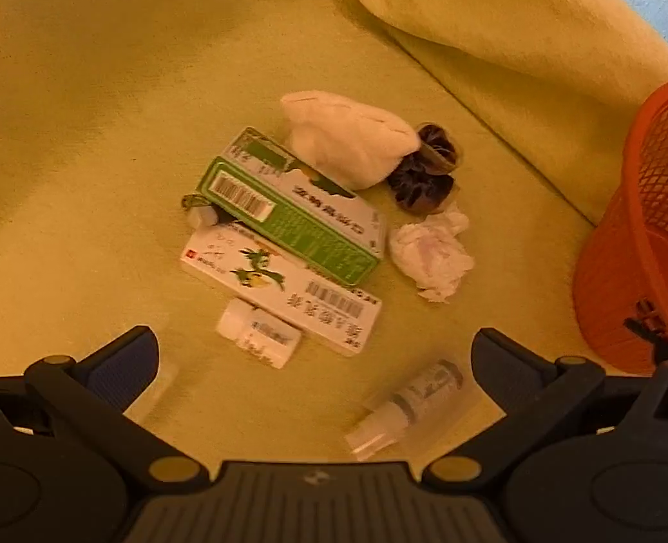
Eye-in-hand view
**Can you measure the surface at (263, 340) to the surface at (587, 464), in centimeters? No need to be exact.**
Close to 23 centimeters.

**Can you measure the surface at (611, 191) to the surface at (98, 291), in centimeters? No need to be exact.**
Close to 41 centimeters.

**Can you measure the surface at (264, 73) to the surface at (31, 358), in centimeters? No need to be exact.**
Close to 27 centimeters.

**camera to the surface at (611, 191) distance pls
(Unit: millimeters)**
It's about 370 millimeters away.

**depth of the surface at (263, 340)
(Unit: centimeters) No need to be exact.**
Roughly 28 centimeters.

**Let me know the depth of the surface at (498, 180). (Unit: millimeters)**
Somewhere near 399 millimeters.

